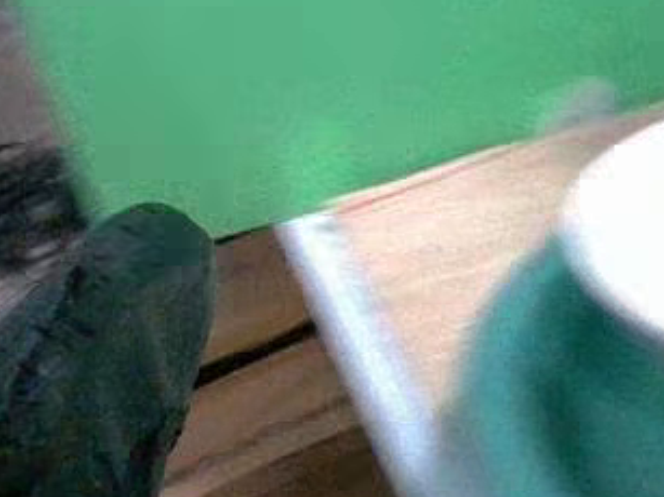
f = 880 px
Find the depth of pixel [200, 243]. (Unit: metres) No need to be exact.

0.10 metres

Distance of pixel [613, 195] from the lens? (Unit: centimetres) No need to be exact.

27 centimetres

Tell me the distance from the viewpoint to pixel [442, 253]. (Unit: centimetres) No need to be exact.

39 centimetres

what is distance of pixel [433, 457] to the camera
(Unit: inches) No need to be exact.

11 inches

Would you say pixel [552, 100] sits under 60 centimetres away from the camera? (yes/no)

yes

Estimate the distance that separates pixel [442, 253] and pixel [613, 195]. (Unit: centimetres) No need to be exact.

13 centimetres

